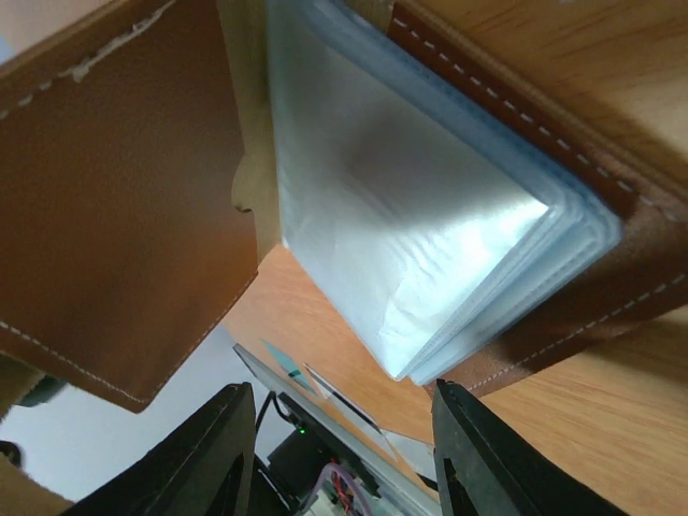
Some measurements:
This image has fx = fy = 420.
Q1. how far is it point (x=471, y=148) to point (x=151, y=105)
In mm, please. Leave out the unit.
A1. 51

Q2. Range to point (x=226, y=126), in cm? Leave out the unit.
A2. 8.5

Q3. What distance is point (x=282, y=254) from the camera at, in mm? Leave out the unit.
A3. 193

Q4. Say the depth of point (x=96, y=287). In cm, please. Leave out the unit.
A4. 8.0

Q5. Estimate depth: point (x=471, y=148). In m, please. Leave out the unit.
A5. 0.061

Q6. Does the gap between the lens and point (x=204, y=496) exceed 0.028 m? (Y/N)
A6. Y

